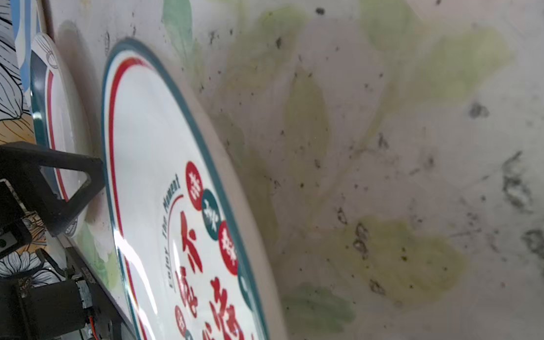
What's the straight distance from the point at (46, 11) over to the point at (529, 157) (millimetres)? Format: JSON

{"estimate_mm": 514}

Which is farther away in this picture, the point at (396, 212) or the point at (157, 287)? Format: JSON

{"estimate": "point at (157, 287)"}

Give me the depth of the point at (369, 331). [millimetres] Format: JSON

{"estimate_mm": 116}

